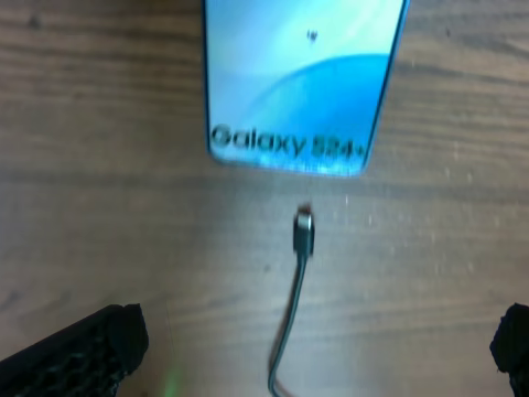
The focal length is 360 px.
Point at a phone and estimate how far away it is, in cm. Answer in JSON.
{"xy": [300, 53], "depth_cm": 14.0}
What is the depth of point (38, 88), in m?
0.153
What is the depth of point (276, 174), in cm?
18.1
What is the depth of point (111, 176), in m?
0.180
